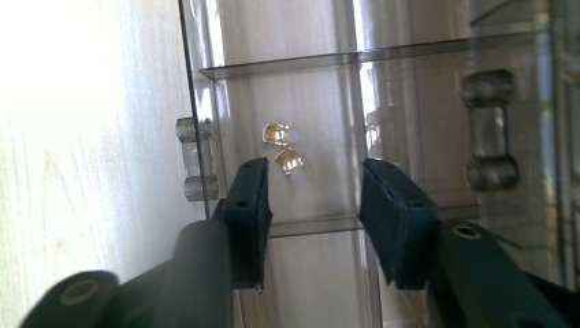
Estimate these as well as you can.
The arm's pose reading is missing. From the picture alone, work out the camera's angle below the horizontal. 85 degrees
